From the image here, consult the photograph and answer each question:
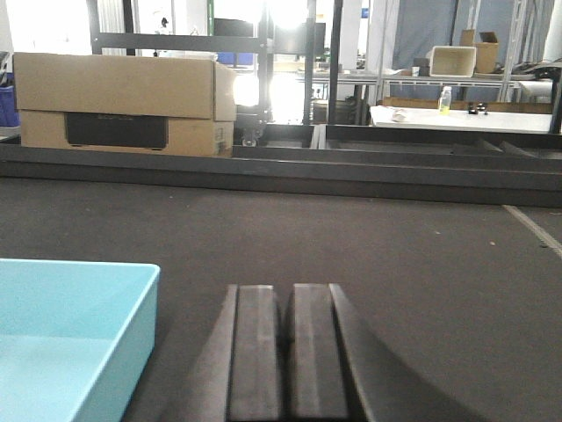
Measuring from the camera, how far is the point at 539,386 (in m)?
0.473

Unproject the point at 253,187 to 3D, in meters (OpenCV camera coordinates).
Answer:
(-0.065, -0.026, 1.014)

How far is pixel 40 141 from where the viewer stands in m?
1.054

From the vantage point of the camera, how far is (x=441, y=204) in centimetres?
97.0

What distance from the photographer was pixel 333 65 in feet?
6.589

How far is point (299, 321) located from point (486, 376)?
0.479m

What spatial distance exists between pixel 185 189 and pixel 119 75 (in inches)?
11.60

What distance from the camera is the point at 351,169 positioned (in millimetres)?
962

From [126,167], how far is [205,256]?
0.417 meters

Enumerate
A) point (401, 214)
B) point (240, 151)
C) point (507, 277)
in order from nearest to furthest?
point (507, 277), point (401, 214), point (240, 151)

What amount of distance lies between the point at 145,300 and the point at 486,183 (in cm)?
78.8

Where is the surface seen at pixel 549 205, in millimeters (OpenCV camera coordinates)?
(591, 14, 972)

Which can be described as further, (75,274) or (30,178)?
(30,178)

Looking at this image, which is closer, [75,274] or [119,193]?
[75,274]

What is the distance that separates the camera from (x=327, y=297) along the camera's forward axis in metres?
0.105

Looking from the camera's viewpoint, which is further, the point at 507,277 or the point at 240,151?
the point at 240,151

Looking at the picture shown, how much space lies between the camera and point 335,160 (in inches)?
48.49

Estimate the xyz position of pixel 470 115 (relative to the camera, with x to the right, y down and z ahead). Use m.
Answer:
(1.003, -0.442, 2.328)

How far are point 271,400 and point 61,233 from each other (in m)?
0.819

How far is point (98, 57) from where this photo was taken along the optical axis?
0.982 meters

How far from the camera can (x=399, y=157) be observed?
4.036ft

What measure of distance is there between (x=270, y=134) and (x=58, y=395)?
4.927 feet

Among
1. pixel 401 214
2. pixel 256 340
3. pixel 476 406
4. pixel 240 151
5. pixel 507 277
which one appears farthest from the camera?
pixel 240 151
